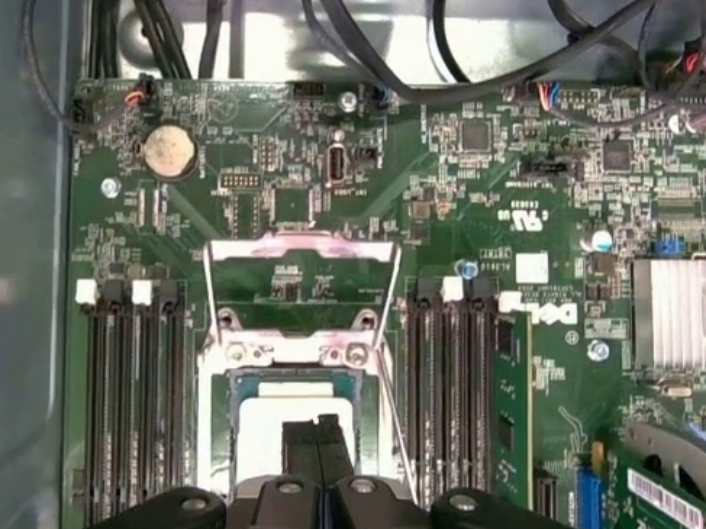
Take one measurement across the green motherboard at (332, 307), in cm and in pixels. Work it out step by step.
True span ≈ 22.4 cm
Edge pixels: (68, 306), (633, 309)
Span in pixels = √((633 − 68)² + (309 − 306)²) = 565 px
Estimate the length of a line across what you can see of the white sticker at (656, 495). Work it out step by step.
True span ≈ 2.9 cm
Edge pixels: (628, 476), (704, 526)
Span in pixels = √((704 − 628)² + (526 − 476)²) = 91 px
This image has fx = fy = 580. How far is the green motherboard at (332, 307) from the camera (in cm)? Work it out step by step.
Distance from the camera = focal length × true span / span in pixels = 580 × 22.4 / 565 = 23.0 cm
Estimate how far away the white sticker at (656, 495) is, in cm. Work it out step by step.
Distance from the camera = focal length × true span / span in pixels = 580 × 2.9 / 91 = 18.5 cm
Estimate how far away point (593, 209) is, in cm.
23.1
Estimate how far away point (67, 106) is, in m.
0.23
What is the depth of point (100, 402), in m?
0.22
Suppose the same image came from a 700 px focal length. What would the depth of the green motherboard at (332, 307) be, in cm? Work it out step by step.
Distance from the camera = focal length × true span / span in pixels = 700 × 22.4 / 565 = 27.8 cm
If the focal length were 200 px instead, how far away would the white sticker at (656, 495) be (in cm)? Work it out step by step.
Distance from the camera = focal length × true span / span in pixels = 200 × 2.9 / 91 = 6.4 cm
